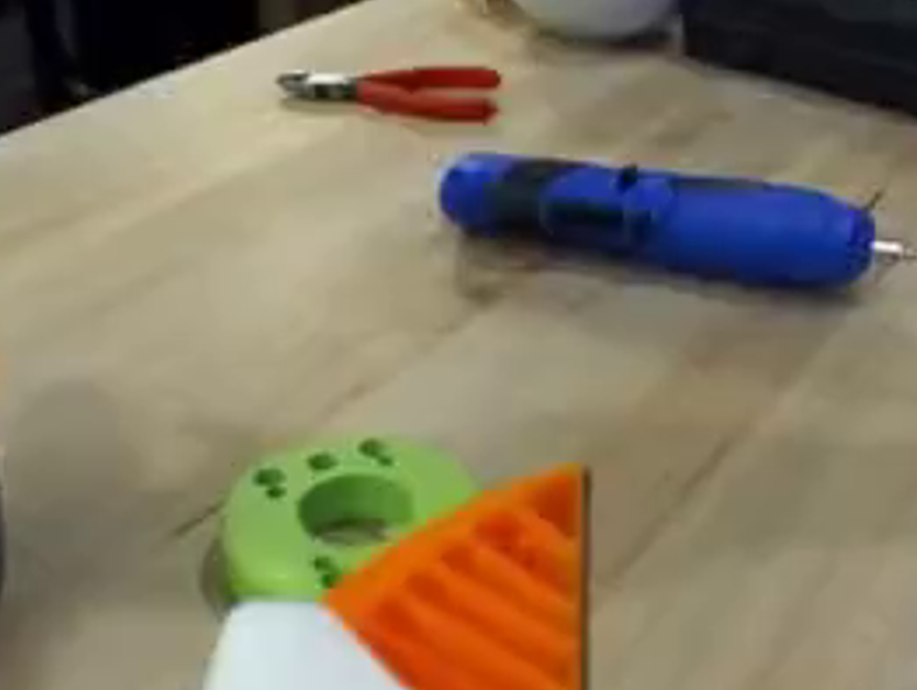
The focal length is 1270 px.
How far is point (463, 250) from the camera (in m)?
0.62
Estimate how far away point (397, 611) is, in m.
0.16
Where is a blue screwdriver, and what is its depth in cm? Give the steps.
Position in the image: (712, 225)
Opposite edges: (675, 269), (688, 176)
Apparent size = √((688 - 675)² + (269 - 176)²) = 94 px
Physical size ≈ 4.3 cm
Depth = focal length × physical size / apparent size = 1270 × 4.3 / 94 = 58.1 cm
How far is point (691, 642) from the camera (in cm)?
40.8
